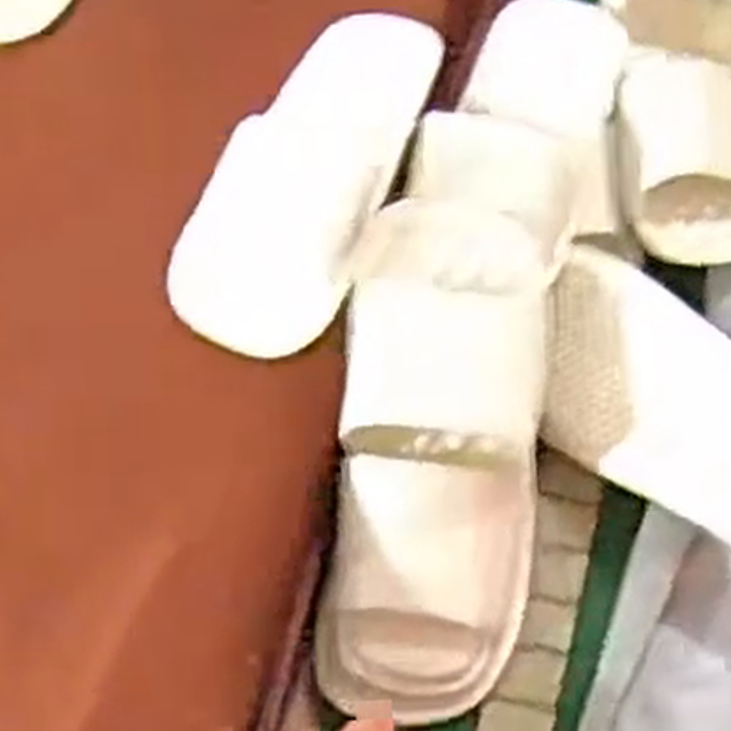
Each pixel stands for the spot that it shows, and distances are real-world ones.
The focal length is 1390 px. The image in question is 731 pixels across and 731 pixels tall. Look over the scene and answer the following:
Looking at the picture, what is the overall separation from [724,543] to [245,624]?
27.5 centimetres

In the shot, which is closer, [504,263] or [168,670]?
[168,670]

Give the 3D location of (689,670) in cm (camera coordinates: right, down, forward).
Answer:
(18.1, 17.0, 77.1)

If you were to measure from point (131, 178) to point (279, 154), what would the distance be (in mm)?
124

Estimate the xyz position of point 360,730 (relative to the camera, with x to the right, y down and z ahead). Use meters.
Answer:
(-0.003, 0.183, 0.691)

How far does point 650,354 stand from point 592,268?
64 millimetres

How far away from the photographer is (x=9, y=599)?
731 millimetres

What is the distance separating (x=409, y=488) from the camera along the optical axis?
2.495 ft

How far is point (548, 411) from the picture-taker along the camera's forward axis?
82.2 centimetres

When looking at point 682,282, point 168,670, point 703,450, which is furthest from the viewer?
point 682,282

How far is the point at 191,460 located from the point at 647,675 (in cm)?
28.0

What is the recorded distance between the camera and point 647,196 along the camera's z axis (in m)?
0.869

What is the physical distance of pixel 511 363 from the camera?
792 millimetres

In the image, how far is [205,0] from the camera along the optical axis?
914 mm

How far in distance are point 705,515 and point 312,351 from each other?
238 millimetres

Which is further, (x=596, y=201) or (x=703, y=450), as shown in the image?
(x=596, y=201)

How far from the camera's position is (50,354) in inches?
31.74

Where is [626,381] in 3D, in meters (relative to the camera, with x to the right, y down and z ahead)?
(0.152, 0.010, 0.811)

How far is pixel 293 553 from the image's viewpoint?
741 millimetres

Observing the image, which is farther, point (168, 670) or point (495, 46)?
point (495, 46)

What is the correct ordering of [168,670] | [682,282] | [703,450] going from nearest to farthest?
[168,670]
[703,450]
[682,282]

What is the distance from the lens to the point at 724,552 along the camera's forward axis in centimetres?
79.2

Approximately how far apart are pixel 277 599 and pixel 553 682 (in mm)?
167
